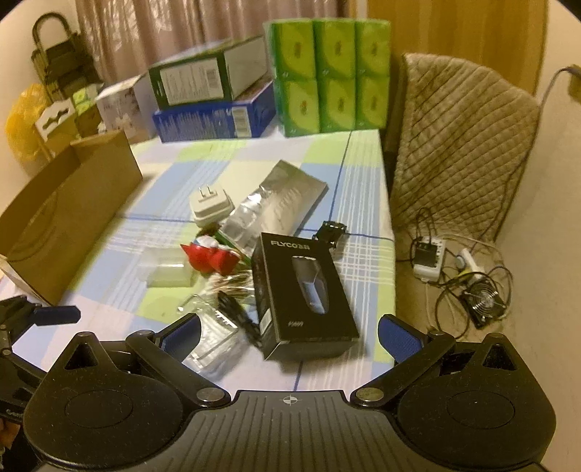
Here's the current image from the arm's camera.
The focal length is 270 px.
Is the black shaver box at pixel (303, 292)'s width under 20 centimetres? yes
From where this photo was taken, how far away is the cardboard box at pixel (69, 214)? That's 33.1 centimetres.
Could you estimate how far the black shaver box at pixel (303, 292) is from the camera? Roughly 24.1 centimetres from the viewpoint.
